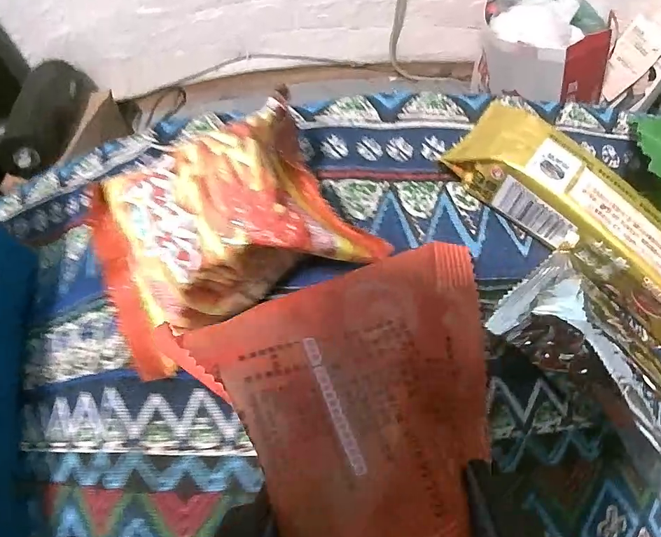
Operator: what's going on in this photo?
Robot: several snack packets are lying on a colorful patterned cloth, with a white wall and some clutter in the background.
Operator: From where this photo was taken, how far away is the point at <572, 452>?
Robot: roughly 13.5 cm
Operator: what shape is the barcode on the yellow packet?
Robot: it's a rectangle.
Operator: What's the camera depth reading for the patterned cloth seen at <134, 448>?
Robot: roughly 13.4 cm
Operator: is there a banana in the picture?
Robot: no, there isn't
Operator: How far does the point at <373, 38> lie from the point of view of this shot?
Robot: roughly 69.5 cm
